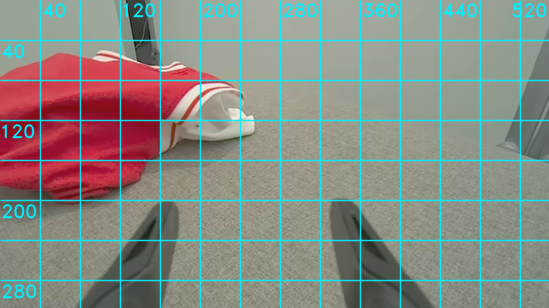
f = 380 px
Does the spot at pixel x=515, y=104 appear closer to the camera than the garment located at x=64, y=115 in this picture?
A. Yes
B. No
B. No
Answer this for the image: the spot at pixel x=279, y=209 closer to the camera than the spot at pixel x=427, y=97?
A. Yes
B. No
A. Yes
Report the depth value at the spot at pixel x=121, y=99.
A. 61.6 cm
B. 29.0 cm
B. 29.0 cm
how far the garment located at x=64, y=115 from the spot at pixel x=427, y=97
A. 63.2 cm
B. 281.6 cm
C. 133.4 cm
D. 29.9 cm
A. 63.2 cm
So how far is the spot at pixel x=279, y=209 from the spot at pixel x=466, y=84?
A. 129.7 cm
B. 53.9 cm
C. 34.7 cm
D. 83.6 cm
B. 53.9 cm
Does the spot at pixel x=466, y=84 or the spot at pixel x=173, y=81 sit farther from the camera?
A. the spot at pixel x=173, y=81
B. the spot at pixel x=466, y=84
B. the spot at pixel x=466, y=84
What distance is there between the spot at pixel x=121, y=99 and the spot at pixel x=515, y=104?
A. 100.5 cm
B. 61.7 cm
B. 61.7 cm
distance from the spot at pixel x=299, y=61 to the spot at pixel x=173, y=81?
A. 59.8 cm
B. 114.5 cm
A. 59.8 cm
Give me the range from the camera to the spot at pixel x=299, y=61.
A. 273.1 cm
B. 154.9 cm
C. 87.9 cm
C. 87.9 cm
